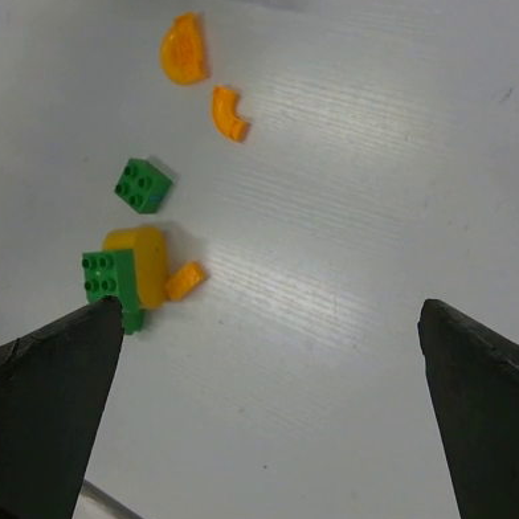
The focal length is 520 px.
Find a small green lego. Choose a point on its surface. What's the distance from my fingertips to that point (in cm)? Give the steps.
Where the fingertips would meet: pixel (268, 310), depth ≈ 14.9 cm
Small green lego: pixel (142, 186), depth ≈ 39.5 cm
Ahead = object depth − fingertip depth = 39.5 − 14.9 = 24.6 cm
Right of the fingertips ≈ -10.5 cm
Down from the fingertips ≈ -6.4 cm
Straight-line distance = √(ahead² + right² + down²) = √(24.6² + (-10.5)² + (-6.4)²) = 27.5 cm
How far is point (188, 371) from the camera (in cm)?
41.2
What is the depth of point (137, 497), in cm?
44.5
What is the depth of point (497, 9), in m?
0.302
